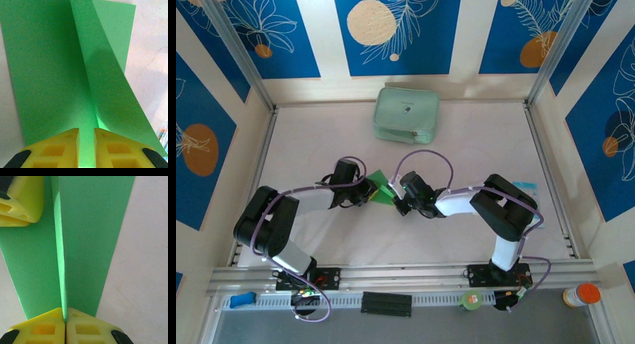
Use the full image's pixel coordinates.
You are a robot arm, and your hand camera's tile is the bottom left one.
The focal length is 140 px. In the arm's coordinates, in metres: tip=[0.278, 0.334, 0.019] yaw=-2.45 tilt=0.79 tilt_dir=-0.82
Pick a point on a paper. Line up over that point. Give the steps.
Paper: at (86, 230)
Spot straight below the gripper: (65, 314)
Error right in the image ≈ 0.016 m
Error up in the image ≈ 0.063 m
Image right, in the arm's axes = (cos(yaw), sin(yaw)) = (cos(-2.45), sin(-2.45)) = (-0.770, -0.638)
Image up, in the arm's axes = (-sin(yaw), cos(yaw)) = (0.638, -0.770)
Move = error right × image right + error up × image up = 0.016 × (-0.770, -0.638) + 0.063 × (0.638, -0.770) = (0.028, -0.059) m
Goal = tip + move = (0.278, 0.334) + (0.028, -0.059) = (0.306, 0.275) m
Distance to move = √(0.028² + (-0.059)²) = 0.065 m
Lined up before the move (within 0.02 m)? 0.065 ≥ 0.02, so no
